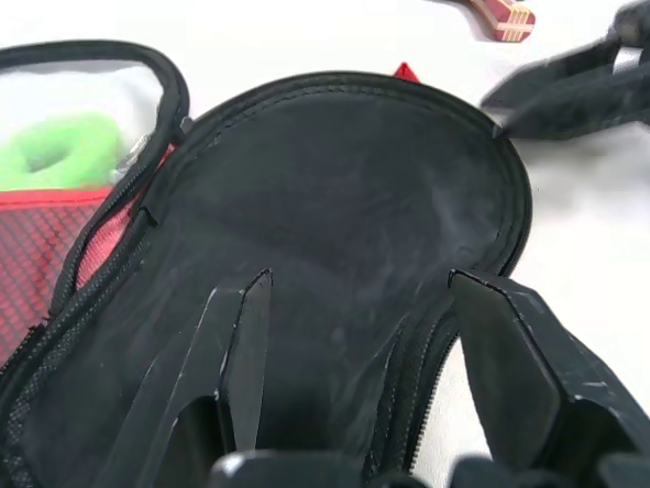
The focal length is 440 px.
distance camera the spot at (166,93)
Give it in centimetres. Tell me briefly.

The spot at (166,93) is at a depth of 22.1 cm.

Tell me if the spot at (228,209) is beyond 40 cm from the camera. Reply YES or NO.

NO

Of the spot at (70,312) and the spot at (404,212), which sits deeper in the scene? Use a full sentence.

As for the spot at (70,312) and the spot at (404,212), the farther away is the spot at (404,212).

